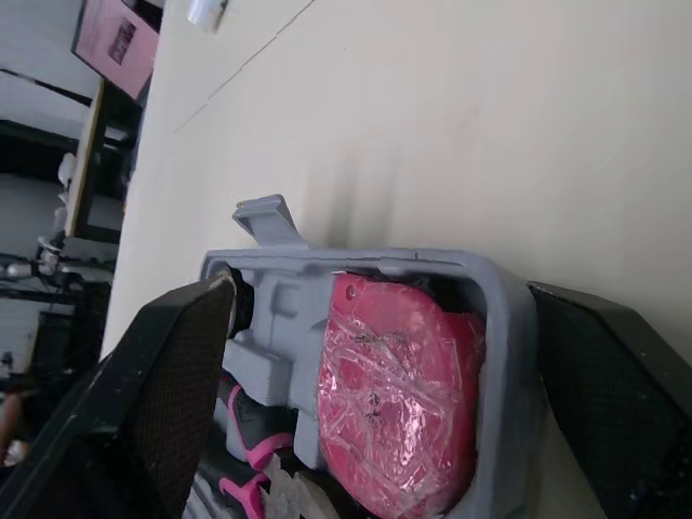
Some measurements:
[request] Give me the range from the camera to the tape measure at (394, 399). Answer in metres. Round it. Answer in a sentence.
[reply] Seen from the camera, the tape measure at (394, 399) lies at a depth of 0.09 metres.
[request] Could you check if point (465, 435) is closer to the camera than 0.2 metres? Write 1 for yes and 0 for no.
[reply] 1
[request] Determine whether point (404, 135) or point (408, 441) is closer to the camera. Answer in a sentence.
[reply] Comparing how far point (404, 135) and point (408, 441) are from the camera, the nearer is point (408, 441).
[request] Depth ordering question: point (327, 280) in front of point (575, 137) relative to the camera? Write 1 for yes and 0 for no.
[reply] 0
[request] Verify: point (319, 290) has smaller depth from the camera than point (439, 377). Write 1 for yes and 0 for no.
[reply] 0
